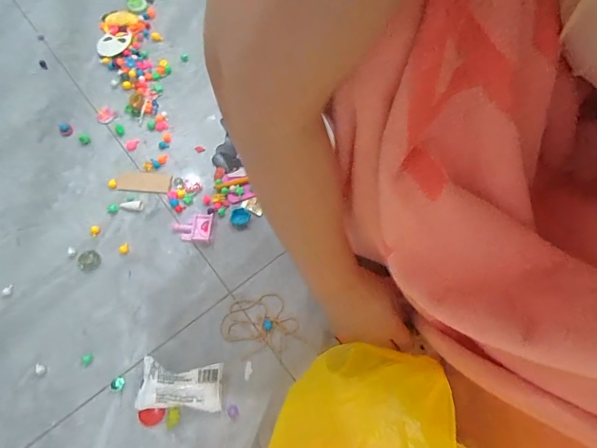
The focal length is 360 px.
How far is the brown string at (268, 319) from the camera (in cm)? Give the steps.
Edge pixels: (220, 323), (316, 348)
Real size ~ 13.1 cm
Size in pixels = sqrt((316 - 220)**2 + (348 - 323)**2) = 99 px
Depth = focal length * real size / size in pixels = 360 * 13.1 / 99 = 47.6 cm
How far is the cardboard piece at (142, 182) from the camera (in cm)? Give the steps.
Edge pixels: (114, 179), (171, 183)
Real size ~ 8.5 cm
Size in pixels = sqrt((171 - 114)**2 + (183 - 179)**2) = 57 px
Depth = focal length * real size / size in pixels = 360 * 8.5 / 57 = 53.7 cm
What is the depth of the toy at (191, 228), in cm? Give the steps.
Edge pixels: (172, 228), (212, 228)
Real size ~ 5.8 cm
Size in pixels = 212 - 172 = 40 px
Depth = focal length * real size / size in pixels = 360 * 5.8 / 40 = 52.2 cm
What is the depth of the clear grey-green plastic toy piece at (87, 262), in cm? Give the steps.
Edge pixels: (76, 261), (101, 261)
Real size ~ 3.4 cm
Size in pixels = 101 - 76 = 25 px
Depth = focal length * real size / size in pixels = 360 * 3.4 / 25 = 49.0 cm
